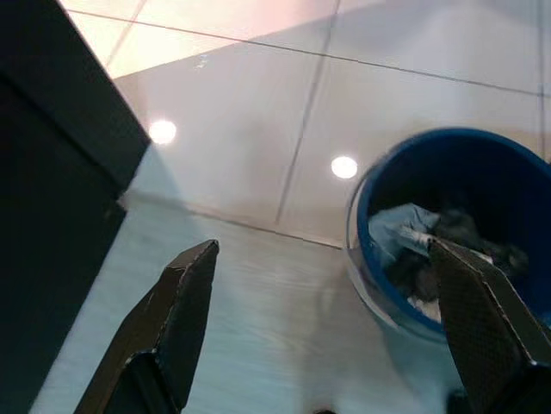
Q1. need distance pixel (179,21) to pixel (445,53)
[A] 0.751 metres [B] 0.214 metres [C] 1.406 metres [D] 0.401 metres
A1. [A]

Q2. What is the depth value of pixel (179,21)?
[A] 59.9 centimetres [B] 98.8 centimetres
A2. [B]

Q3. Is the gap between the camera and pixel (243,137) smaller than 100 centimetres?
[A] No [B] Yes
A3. [B]

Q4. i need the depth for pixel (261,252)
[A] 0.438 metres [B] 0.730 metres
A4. [B]

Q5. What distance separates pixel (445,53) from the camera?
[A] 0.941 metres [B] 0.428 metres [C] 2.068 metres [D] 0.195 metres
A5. [A]

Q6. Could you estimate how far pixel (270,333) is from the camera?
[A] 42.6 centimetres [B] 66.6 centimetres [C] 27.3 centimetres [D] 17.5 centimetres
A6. [B]

